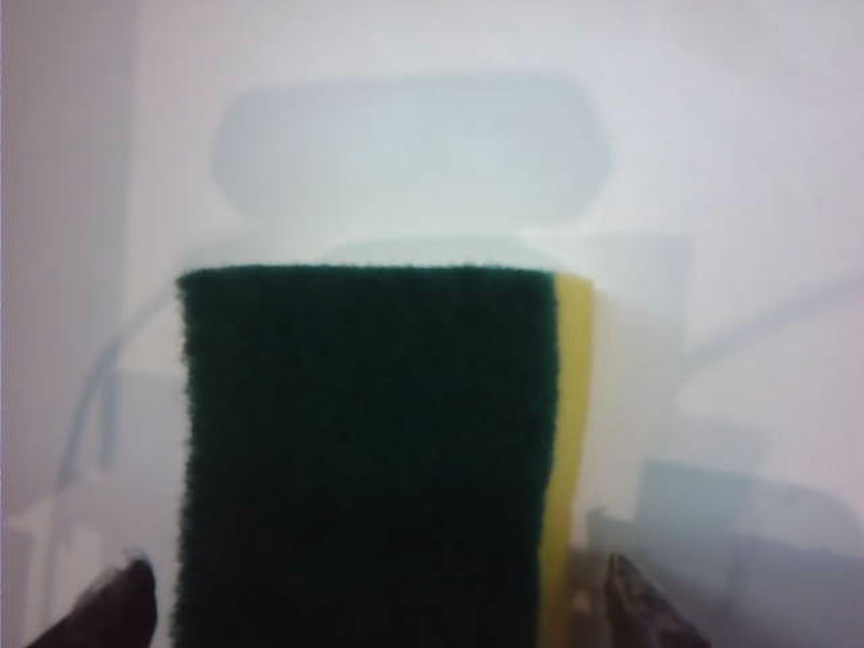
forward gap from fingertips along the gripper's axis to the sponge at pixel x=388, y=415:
1.6 centimeters
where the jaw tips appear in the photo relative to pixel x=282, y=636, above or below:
above
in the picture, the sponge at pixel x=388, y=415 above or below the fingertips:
above
